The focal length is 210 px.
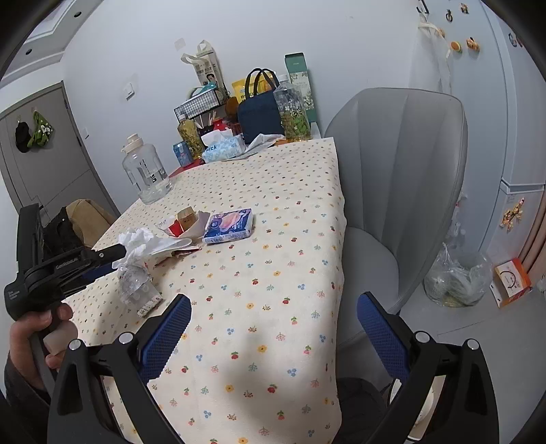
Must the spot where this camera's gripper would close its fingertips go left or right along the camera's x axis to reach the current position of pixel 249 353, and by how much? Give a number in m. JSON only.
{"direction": "left", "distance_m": 0.022}

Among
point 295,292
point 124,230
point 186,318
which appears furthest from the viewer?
point 124,230

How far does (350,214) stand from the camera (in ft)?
2.21

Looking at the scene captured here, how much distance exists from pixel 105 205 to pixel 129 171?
1.50 metres

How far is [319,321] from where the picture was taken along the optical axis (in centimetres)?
17.6

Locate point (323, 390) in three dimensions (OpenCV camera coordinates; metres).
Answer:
(0.041, 0.128, 0.133)

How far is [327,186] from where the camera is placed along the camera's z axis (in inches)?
14.03

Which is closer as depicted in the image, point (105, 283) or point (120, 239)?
point (120, 239)

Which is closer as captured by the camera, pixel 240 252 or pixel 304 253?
pixel 304 253

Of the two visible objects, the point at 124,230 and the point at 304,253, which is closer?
the point at 304,253

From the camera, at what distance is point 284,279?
22.1cm

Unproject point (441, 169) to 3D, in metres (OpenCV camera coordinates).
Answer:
(0.320, -0.123, 0.289)

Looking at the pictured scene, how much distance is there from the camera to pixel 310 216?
296mm

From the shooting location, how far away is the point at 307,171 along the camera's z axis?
16.54 inches

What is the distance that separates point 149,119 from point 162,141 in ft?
0.62

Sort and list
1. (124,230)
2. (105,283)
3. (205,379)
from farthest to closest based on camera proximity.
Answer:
1. (124,230)
2. (105,283)
3. (205,379)

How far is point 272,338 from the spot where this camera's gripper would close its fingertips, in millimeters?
70

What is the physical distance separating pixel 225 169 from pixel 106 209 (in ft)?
5.53

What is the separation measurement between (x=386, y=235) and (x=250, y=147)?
0.53 m

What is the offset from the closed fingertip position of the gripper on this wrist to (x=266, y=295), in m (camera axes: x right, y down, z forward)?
(-0.008, 0.027, 0.082)

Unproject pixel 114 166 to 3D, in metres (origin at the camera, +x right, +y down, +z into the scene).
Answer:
(-1.309, -0.558, 1.305)

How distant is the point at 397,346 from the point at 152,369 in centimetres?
9.8

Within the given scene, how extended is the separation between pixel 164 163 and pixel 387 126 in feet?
4.29

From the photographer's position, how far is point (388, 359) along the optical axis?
6.8 cm

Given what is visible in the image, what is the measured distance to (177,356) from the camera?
17.2 cm

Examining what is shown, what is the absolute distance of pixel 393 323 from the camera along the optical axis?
0.246 feet

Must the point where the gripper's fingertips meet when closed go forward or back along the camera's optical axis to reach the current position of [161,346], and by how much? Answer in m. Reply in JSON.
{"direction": "back", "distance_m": 0.057}
